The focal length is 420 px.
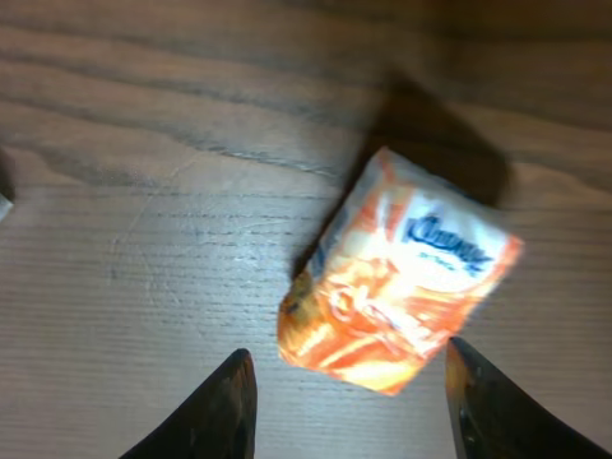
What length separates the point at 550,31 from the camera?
114 millimetres

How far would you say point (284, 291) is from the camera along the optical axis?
162 mm

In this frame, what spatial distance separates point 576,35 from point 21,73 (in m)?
0.167

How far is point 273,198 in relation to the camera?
0.145 meters

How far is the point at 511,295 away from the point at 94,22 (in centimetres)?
16.9

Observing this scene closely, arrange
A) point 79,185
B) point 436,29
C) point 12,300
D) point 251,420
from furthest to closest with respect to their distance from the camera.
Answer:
1. point 12,300
2. point 79,185
3. point 436,29
4. point 251,420

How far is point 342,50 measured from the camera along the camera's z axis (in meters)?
0.121

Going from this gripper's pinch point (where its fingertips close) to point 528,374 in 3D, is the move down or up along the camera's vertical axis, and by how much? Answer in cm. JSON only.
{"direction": "down", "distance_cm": 2.9}

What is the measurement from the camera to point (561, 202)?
13.7 centimetres

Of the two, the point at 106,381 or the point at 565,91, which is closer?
the point at 565,91

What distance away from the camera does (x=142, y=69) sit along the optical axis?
0.421 feet

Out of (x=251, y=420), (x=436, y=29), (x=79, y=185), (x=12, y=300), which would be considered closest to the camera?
(x=251, y=420)

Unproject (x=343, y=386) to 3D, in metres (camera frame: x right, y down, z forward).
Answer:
(0.017, 0.070, 0.184)

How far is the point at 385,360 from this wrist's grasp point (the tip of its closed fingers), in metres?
0.040

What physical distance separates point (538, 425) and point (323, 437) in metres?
0.161

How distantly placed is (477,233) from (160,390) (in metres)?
0.155

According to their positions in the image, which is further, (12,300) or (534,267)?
(12,300)

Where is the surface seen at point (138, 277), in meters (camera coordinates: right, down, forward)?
(-0.064, 0.018, 0.163)

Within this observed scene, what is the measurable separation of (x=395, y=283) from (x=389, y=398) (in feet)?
0.305

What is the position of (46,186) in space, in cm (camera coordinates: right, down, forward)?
(-8.9, -1.5, 14.9)

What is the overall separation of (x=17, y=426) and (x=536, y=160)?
0.256 meters

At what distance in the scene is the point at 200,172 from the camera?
0.142 metres

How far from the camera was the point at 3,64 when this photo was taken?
0.131 metres

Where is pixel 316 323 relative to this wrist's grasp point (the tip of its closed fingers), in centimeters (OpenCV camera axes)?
(-0.4, -0.6, 3.2)

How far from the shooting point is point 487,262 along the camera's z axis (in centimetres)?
11.3

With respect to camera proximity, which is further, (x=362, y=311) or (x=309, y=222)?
(x=309, y=222)

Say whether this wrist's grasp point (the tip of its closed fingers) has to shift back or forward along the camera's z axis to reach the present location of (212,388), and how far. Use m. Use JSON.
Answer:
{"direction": "back", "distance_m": 0.018}
